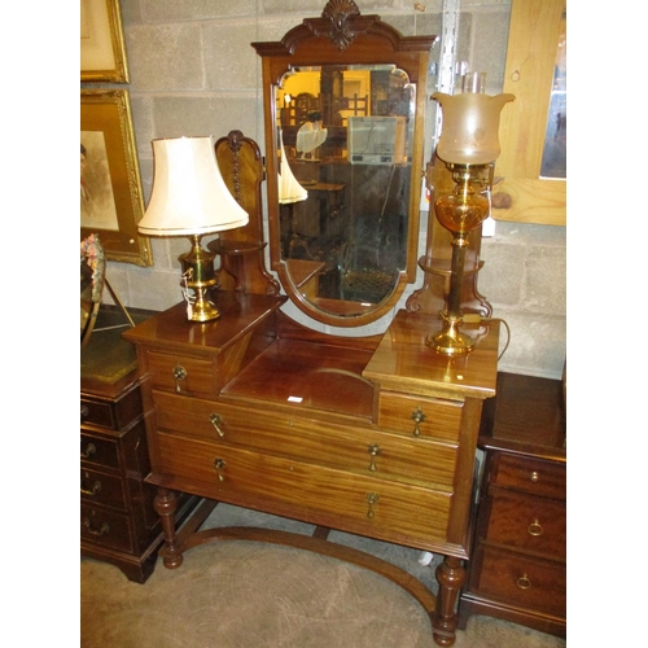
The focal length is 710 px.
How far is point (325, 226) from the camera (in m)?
2.03
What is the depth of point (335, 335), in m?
2.14
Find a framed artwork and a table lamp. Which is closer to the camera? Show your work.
Framed artwork: at (110, 176), depth: about 228.9 cm
Table lamp: at (467, 192), depth: about 170.1 cm
Depths: 170.1 < 228.9
Closer: table lamp
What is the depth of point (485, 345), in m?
1.83
